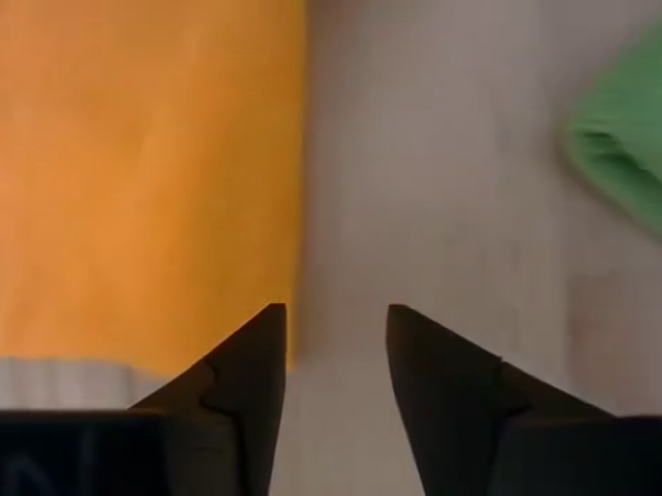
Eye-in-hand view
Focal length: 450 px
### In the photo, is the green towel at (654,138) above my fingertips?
yes

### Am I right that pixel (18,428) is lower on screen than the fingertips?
yes

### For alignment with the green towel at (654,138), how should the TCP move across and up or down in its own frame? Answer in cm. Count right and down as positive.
(7.8, -4.4)

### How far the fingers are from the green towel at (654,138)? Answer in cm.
9.1

